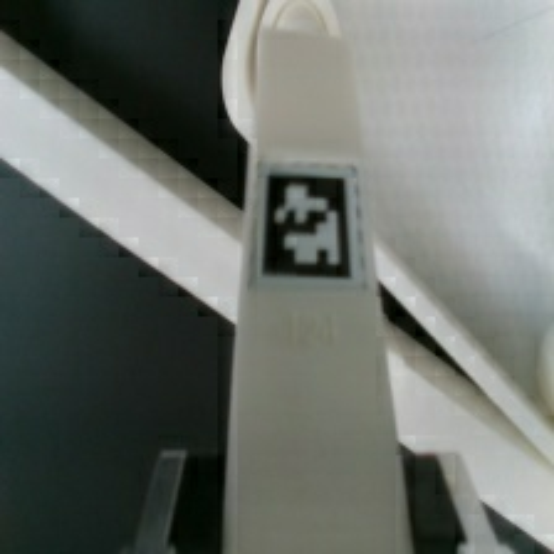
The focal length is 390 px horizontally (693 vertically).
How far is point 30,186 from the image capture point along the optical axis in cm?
19.5

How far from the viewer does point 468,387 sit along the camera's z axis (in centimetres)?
18.8

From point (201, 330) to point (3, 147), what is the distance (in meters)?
0.097

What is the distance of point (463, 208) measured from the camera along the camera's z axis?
0.191m

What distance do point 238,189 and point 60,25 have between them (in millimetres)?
92

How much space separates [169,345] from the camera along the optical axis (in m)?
0.209

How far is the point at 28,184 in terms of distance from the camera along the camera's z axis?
0.195m

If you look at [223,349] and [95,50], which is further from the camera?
[223,349]

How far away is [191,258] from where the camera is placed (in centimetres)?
16.9

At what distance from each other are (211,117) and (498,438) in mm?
159

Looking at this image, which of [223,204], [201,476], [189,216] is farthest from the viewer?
[223,204]

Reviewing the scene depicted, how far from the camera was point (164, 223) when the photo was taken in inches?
6.58

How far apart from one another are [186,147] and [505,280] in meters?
0.163

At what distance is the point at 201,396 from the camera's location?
0.214 meters

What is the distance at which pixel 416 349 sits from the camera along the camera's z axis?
189 mm

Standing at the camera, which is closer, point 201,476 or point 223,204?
point 201,476

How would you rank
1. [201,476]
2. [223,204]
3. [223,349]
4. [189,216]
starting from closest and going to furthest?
[201,476]
[189,216]
[223,204]
[223,349]

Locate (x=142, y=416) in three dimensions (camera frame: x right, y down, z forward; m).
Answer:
(-0.077, 0.045, 0.216)

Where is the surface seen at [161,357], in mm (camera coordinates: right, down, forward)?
(-64, 26, 210)

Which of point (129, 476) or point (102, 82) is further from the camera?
point (129, 476)

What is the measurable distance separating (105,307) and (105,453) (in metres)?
0.050

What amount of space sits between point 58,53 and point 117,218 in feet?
0.195

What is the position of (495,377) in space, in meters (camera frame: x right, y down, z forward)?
(0.098, 0.027, 0.178)
